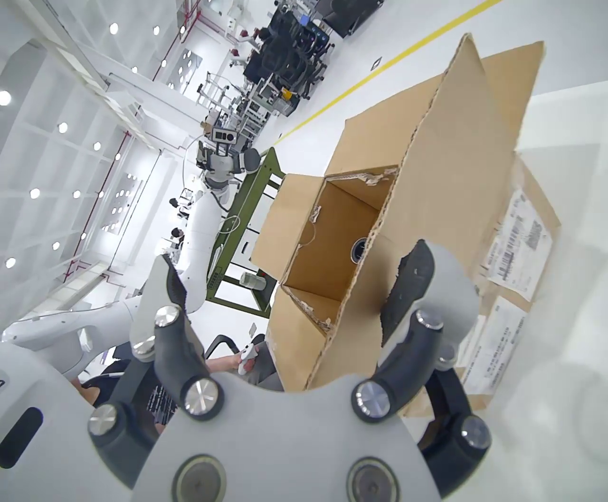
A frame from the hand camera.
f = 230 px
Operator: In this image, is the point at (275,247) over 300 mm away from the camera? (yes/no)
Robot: Yes
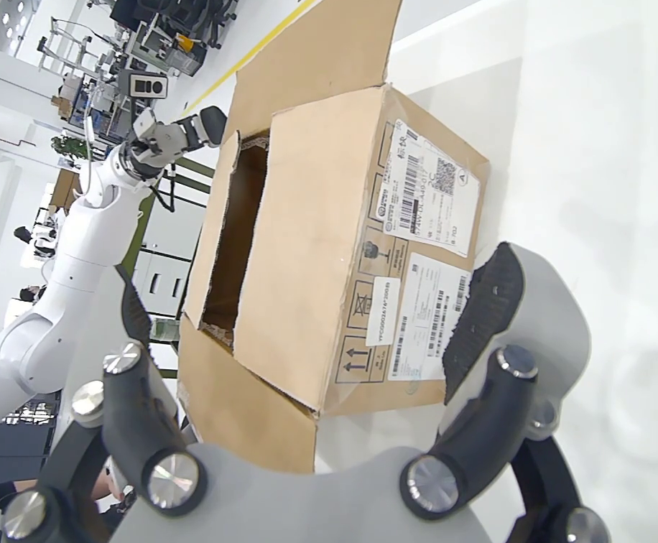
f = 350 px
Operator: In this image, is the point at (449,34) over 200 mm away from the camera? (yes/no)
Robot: Yes
